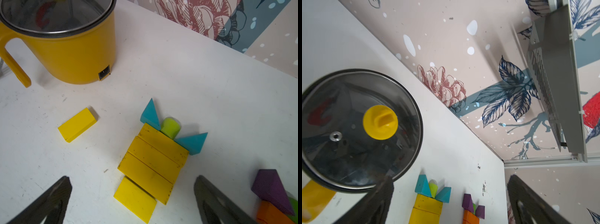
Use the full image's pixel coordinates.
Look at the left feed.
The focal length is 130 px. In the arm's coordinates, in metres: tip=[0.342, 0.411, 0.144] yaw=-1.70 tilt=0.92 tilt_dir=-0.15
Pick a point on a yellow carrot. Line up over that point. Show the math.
Yellow carrot: at (154, 155)
Where the gripper would land: (131, 180)
Gap right in the picture ≈ 0.039 m
Gap up in the picture ≈ 0.035 m
Picture right, in the arm's axes = (cos(yaw), sin(yaw)) = (cos(-1.70), sin(-1.70)) = (-0.129, -0.992)
Picture up, in the arm's axes = (-sin(yaw), cos(yaw)) = (0.992, -0.129)
Move = gap right × picture right + gap up × picture up = 0.039 × (-0.129, -0.992) + 0.035 × (0.992, -0.129) = (0.030, -0.043) m
Target = tip + move = (0.342, 0.411) + (0.030, -0.043) = (0.372, 0.368) m
Length of the move = √(0.030² + (-0.043)²) = 0.052 m
Already lined up (within 0.02 m)? 0.052 ≥ 0.02, so no
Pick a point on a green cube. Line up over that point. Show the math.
Green cube: at (169, 127)
Where the gripper would land: (131, 180)
Gap right in the picture ≈ 0.070 m
Gap up in the picture ≈ 0.080 m
Picture right, in the arm's axes = (cos(yaw), sin(yaw)) = (cos(-1.70), sin(-1.70)) = (-0.129, -0.992)
Picture up, in the arm's axes = (-sin(yaw), cos(yaw)) = (0.992, -0.129)
Move = gap right × picture right + gap up × picture up = 0.070 × (-0.129, -0.992) + 0.080 × (0.992, -0.129) = (0.070, -0.080) m
Target = tip + move = (0.342, 0.411) + (0.070, -0.080) = (0.412, 0.331) m
Length of the move = √(0.070² + (-0.080)²) = 0.106 m
Already lined up (within 0.02 m)? 0.106 ≥ 0.02, so no
